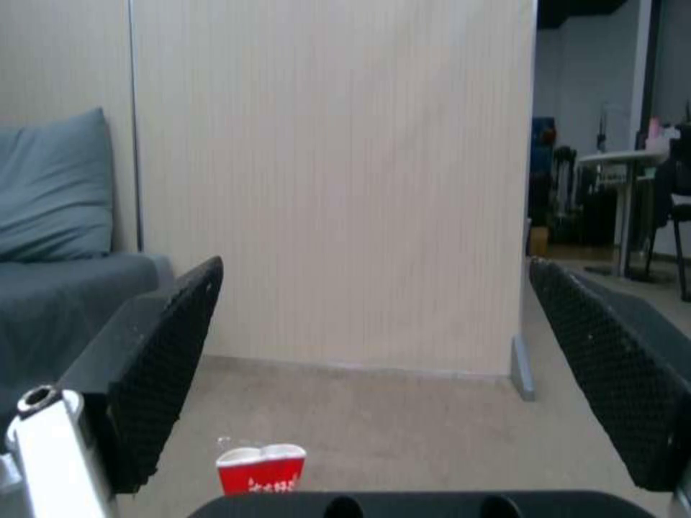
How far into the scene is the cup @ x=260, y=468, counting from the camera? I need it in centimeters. 57.5
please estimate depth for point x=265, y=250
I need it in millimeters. 1222
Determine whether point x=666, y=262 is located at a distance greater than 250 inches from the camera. No.
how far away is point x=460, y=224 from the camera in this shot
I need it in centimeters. 114.3
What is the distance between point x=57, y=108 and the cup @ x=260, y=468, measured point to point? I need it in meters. 1.262
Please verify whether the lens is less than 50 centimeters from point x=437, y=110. No.
